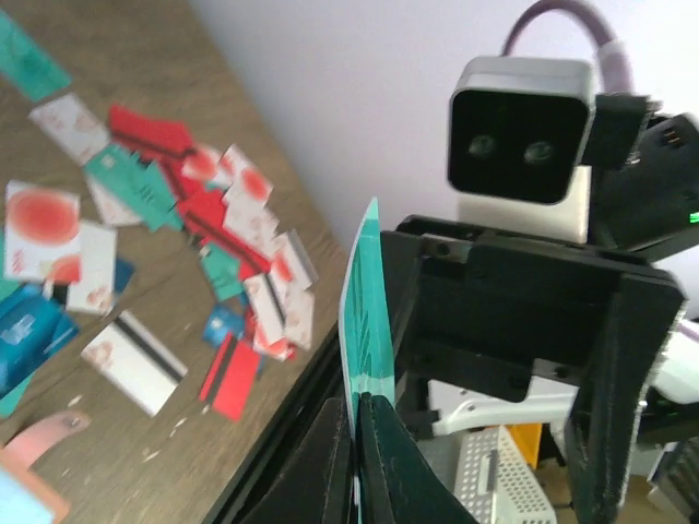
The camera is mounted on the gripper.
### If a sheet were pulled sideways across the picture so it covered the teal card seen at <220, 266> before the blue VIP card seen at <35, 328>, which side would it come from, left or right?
Right.

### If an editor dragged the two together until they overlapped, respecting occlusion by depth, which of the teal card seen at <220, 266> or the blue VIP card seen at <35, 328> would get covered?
The teal card.

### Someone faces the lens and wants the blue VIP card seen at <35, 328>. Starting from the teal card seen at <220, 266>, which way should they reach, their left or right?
Right.

